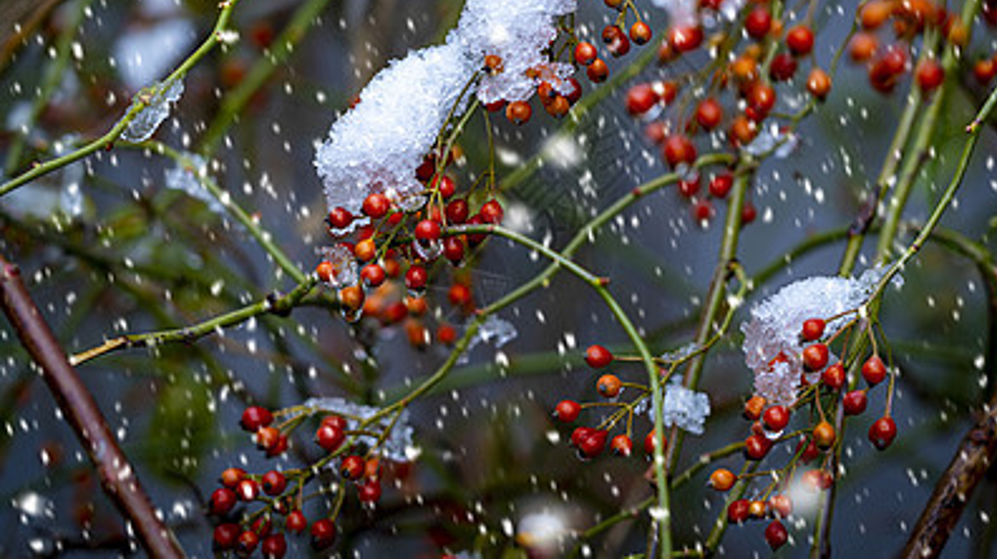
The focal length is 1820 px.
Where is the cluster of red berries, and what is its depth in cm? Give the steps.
Location: (409, 255)
Endpoints: (356, 318), (469, 192)
Span in the image = sqrt((469 - 356)^2 + (318 - 192)^2) = 169 px
Actual span ≈ 4.2 cm
Depth = focal length * actual span / span in the image = 1820 * 4.2 / 169 = 45.2 cm
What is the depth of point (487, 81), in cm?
42.5
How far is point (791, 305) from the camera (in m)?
0.446
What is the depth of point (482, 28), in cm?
43.1
